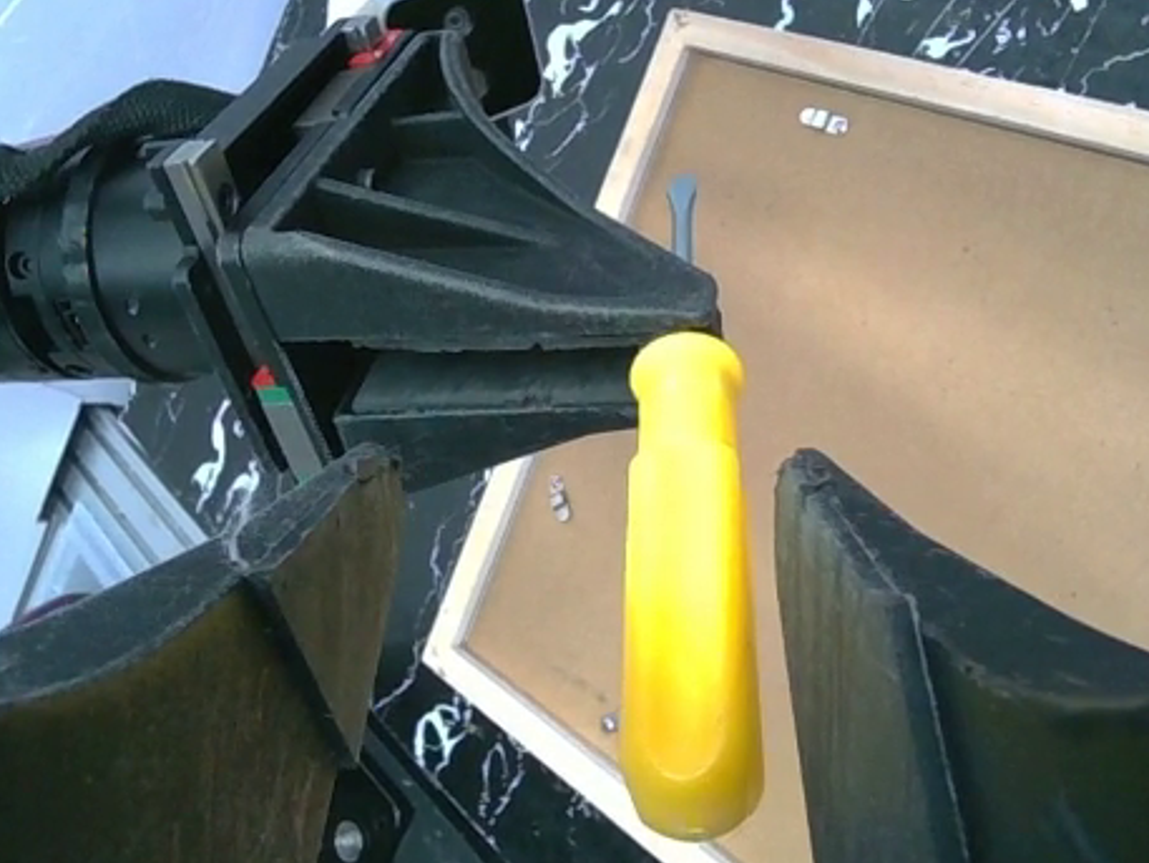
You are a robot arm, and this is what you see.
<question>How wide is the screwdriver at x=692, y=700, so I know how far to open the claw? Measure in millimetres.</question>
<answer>17 millimetres</answer>
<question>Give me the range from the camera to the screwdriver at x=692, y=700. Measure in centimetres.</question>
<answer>13.3 centimetres</answer>
